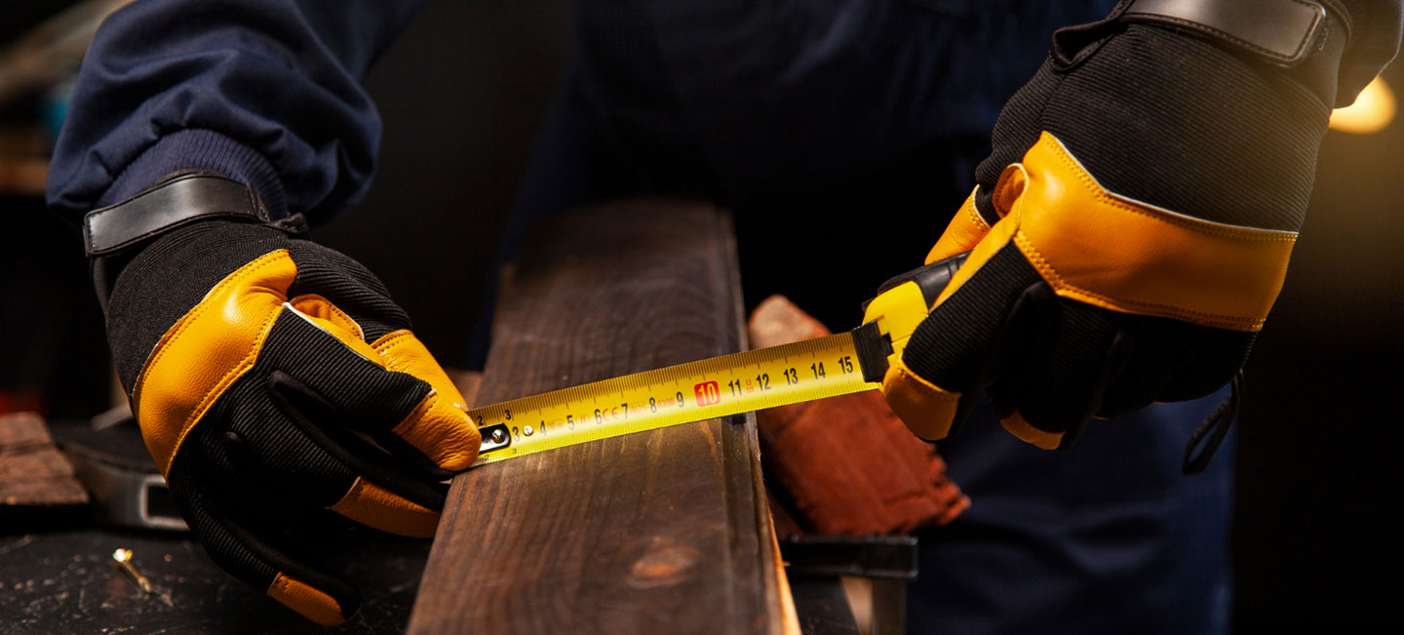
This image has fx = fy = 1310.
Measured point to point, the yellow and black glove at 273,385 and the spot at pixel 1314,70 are 14.4 inches apart.
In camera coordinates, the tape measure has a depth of 18.7 inches.
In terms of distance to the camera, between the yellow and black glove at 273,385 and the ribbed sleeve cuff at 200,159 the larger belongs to the ribbed sleeve cuff.
